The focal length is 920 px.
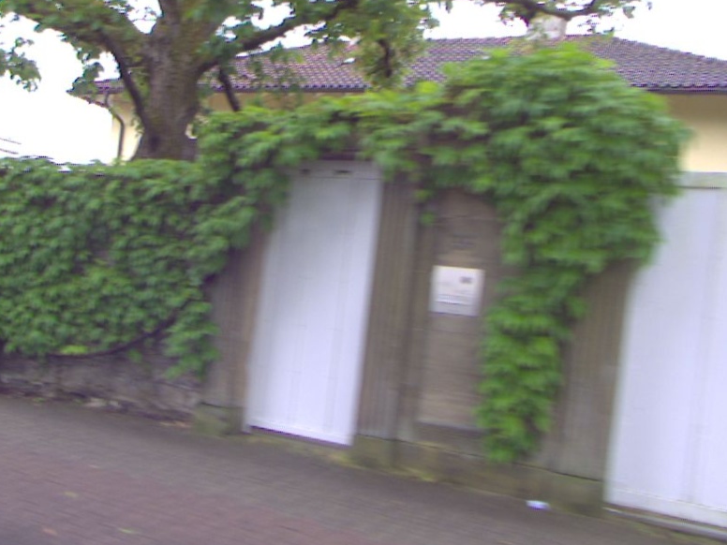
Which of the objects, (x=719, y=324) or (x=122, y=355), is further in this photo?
(x=122, y=355)

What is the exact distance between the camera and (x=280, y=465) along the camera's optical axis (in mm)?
6522

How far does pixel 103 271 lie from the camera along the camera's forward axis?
8.17 metres

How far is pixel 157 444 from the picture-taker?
6.67m

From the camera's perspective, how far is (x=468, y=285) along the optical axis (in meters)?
6.73

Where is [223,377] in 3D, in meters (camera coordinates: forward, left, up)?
(7.38, 1.13, -0.82)

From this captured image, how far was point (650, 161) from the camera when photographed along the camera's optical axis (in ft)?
19.8

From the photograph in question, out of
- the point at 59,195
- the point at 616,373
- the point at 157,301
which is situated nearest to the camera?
the point at 616,373

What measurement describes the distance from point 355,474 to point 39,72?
1099 cm

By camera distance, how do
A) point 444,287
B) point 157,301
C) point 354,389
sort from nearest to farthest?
point 444,287 → point 354,389 → point 157,301

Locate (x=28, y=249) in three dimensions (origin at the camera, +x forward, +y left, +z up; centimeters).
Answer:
(838, 314, 21)

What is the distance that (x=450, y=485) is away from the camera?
655cm

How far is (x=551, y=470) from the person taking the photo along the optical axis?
6387mm

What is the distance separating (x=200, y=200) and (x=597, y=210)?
3.33 meters

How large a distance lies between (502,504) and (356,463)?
1.17m

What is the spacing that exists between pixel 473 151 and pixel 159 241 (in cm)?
290

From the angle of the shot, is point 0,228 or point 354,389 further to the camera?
point 0,228

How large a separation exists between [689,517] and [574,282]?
1.64 m

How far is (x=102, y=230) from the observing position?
8.22m

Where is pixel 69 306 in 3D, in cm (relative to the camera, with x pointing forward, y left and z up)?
(828, 271, -30)

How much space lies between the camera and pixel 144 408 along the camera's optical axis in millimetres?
7889

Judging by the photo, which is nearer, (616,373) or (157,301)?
(616,373)

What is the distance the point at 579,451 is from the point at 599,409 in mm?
299
